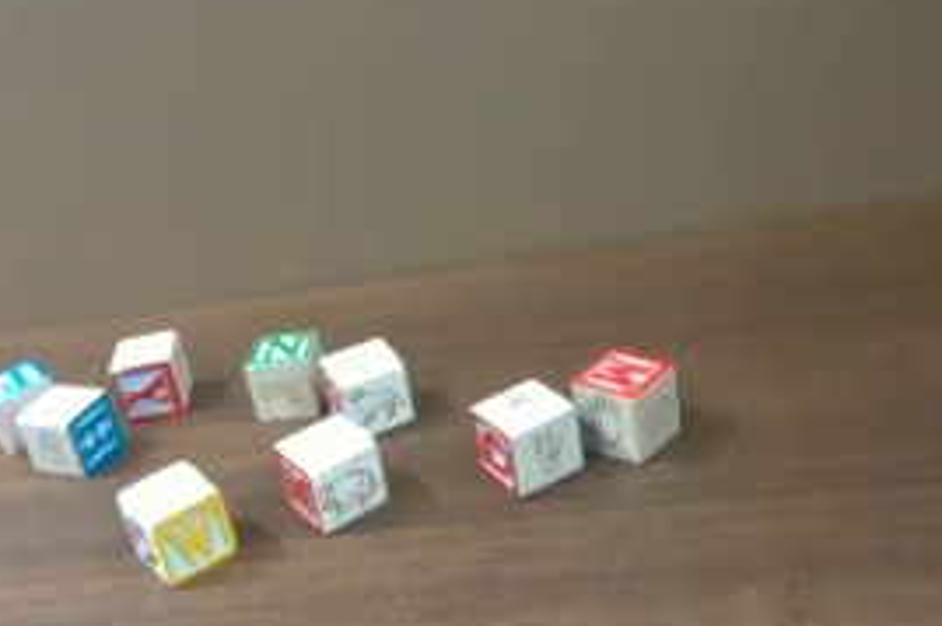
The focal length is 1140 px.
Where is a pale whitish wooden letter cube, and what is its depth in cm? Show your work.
Location: (527, 421)
Opposite edges: (479, 460), (575, 416)
Span in the image = sqrt((575 - 479)^2 + (460 - 416)^2) = 106 px
True span ≈ 4.1 cm
Depth = focal length * true span / span in the image = 1140 * 4.1 / 106 = 44.1 cm
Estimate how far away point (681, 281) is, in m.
0.572
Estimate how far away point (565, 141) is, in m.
0.606
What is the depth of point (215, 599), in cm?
41.1
